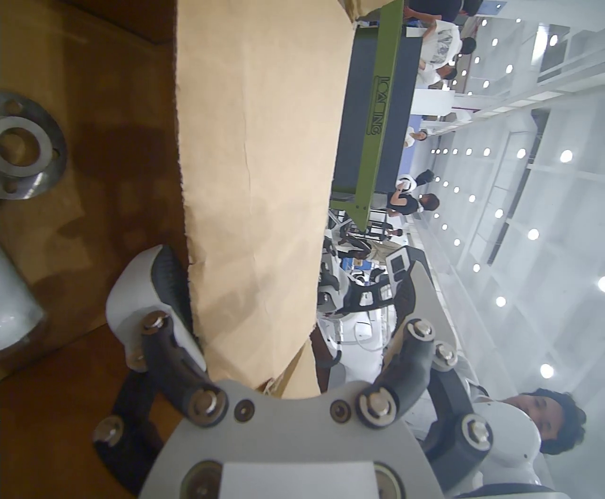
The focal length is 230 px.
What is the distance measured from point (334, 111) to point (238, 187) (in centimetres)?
9.6

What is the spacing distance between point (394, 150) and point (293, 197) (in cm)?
137.2

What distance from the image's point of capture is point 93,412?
113mm

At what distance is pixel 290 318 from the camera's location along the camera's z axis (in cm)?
15.1

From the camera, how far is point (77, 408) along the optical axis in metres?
0.113

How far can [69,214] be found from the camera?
139 mm

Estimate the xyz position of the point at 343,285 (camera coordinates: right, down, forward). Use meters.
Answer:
(0.061, 0.042, 0.279)

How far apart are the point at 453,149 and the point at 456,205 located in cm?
147.3

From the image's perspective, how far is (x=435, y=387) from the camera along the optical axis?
0.075 meters

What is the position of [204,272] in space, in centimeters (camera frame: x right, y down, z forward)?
(-3.3, 0.8, 8.3)

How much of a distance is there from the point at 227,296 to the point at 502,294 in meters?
4.842

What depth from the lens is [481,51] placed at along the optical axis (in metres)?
3.869

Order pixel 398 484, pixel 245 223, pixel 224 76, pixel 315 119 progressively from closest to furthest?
1. pixel 398 484
2. pixel 224 76
3. pixel 245 223
4. pixel 315 119

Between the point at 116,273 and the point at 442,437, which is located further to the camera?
the point at 116,273

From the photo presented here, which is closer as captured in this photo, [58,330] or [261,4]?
[261,4]

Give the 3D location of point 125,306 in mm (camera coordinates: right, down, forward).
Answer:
(-63, 20, 81)

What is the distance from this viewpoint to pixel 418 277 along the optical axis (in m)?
0.106

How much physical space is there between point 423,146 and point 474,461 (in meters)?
6.825

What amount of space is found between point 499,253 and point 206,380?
5.068m

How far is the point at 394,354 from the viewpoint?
76mm

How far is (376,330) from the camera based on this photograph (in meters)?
0.384

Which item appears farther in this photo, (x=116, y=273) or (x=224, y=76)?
(x=116, y=273)

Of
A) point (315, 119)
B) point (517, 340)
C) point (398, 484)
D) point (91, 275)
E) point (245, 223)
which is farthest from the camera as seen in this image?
point (517, 340)
